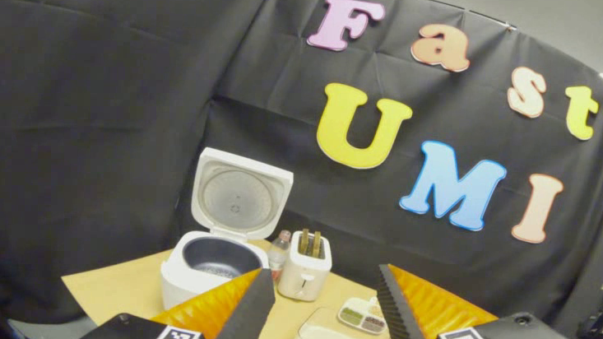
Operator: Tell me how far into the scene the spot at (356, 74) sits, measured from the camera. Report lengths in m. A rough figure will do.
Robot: Estimated at 0.99 m.
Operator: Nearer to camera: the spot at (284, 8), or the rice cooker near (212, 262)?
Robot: It's the rice cooker near (212, 262).
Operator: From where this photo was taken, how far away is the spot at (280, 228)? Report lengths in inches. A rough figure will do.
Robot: It's 45 in away.
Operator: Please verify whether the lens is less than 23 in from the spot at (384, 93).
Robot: no
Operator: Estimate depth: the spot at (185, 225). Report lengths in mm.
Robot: The depth is 1239 mm.
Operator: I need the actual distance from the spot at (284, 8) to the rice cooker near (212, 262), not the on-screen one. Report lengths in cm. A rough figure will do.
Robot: The distance is about 133 cm.
